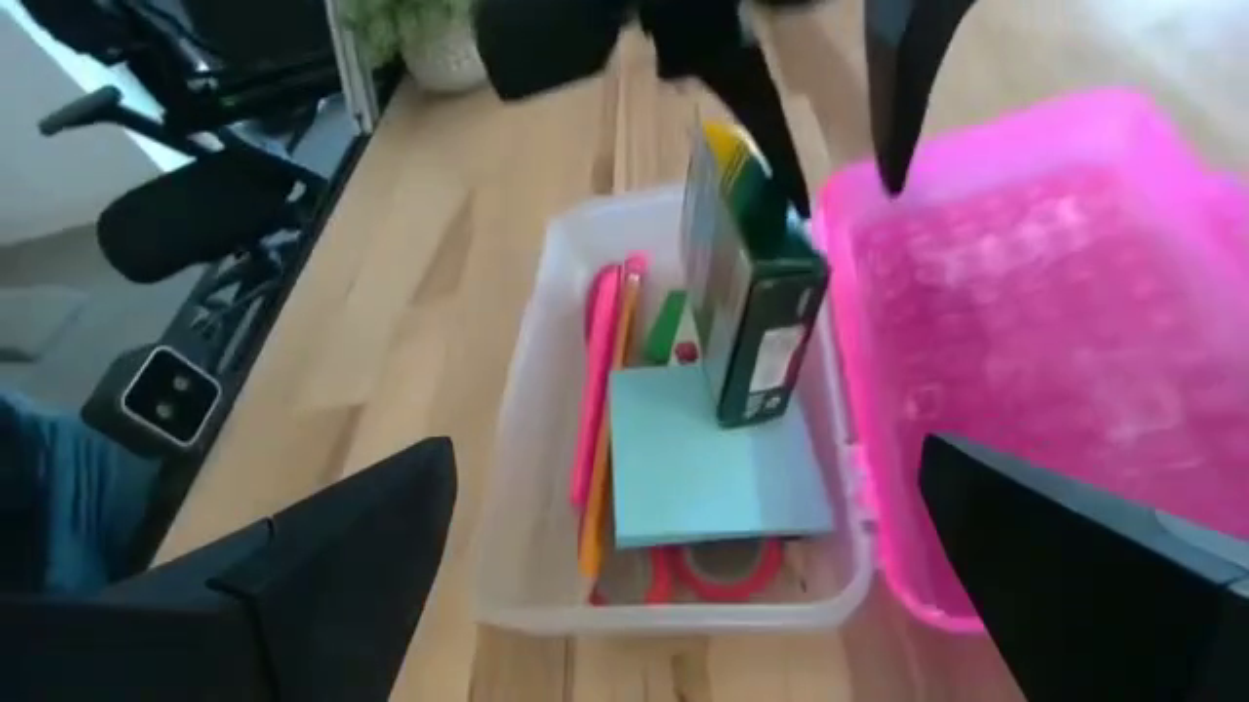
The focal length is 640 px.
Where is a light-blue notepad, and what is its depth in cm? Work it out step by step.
Location: (713, 484)
Opposite edges: (612, 459), (811, 447)
Span in pixels = √((811 - 612)² + (459 - 447)²) = 199 px
True span ≈ 7.5 cm
Depth = focal length · true span / span in pixels = 640 · 7.5 / 199 = 24.1 cm
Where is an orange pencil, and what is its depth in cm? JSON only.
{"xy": [635, 266], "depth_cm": 33.7}
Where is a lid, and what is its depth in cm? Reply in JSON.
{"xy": [1039, 303], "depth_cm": 26.0}
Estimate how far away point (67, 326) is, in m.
2.053
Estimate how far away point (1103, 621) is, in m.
0.070
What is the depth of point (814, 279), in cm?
19.2
